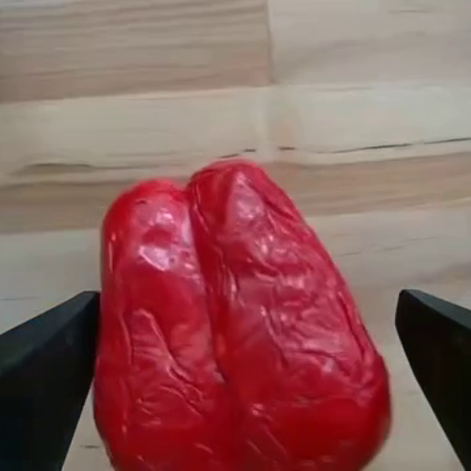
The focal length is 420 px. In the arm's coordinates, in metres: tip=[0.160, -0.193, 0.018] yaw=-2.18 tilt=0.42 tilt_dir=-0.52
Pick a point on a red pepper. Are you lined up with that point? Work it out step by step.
Red pepper: at (237, 326)
Going straight down, the gripper lands at: (259, 309)
Gap right in the picture ≈ -0.006 m
Gap up in the picture ≈ 0.000 m
Picture right, in the arm's axes = (cos(yaw), sin(yaw)) = (cos(-2.18), sin(-2.18)) = (-0.572, -0.820)
Picture up, in the arm's axes = (-sin(yaw), cos(yaw)) = (0.820, -0.572)
Move = gap right × picture right + gap up × picture up = -0.006 × (-0.572, -0.820) + 0.000 × (0.820, -0.572) = (0.003, 0.005) m
Goal = tip + move = (0.160, -0.193) + (0.003, 0.005) = (0.163, -0.188) m
Length of the move = √(0.003² + 0.005²) = 0.006 m
Lined up (within 0.02 m)? 0.006 < 0.02, so yes
